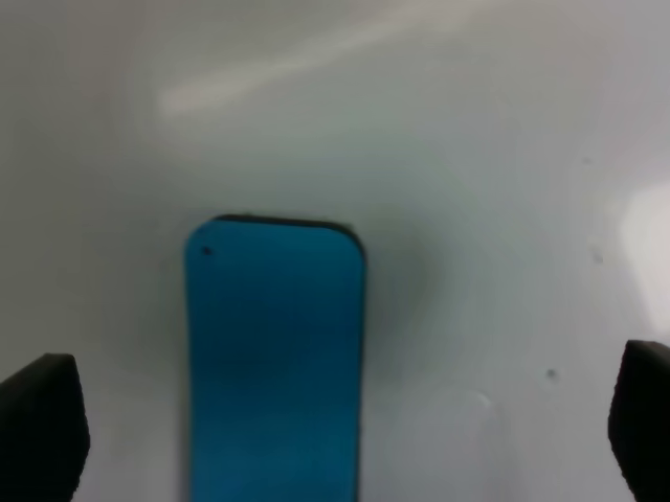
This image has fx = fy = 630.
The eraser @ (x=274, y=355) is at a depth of 7.4 inches.
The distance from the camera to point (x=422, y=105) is 7.1 inches.
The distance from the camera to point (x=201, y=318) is 7.4 inches.
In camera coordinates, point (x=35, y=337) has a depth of 8.0 inches.
